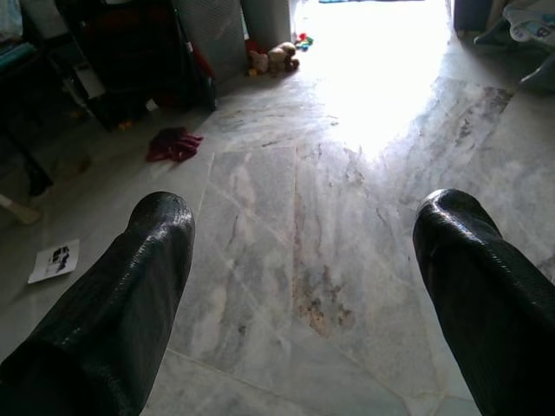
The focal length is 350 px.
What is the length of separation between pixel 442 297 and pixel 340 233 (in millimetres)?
973

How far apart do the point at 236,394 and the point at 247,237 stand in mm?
432

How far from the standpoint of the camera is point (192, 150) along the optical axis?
1380 millimetres

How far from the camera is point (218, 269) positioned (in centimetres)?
101.0

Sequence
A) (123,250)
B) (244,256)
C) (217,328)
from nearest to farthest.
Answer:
(123,250) < (217,328) < (244,256)

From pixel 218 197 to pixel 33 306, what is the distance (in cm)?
62.8

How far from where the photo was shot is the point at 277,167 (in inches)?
50.06

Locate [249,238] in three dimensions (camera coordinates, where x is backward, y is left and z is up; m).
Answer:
(-1.069, 0.097, -0.099)

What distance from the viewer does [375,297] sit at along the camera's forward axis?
900 millimetres

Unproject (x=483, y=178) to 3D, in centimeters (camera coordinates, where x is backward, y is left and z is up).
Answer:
(-112.2, -64.5, 8.6)

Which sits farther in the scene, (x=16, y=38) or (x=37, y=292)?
(x=16, y=38)

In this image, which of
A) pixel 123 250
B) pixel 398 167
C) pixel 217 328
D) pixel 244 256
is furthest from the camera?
pixel 398 167

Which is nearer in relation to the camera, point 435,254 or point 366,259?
point 435,254

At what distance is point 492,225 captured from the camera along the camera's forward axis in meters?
0.084

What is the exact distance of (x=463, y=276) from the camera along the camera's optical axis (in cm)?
7.5

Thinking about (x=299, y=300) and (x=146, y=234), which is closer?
(x=146, y=234)

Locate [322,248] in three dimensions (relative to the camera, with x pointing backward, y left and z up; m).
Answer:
(-1.016, -0.118, -0.122)

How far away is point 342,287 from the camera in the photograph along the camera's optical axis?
929 mm

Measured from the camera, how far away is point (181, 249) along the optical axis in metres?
0.091

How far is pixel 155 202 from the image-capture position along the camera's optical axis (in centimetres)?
9.5

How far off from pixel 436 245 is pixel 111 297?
7.3cm

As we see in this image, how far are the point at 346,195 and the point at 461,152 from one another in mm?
444

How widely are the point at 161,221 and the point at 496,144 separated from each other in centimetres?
139.0
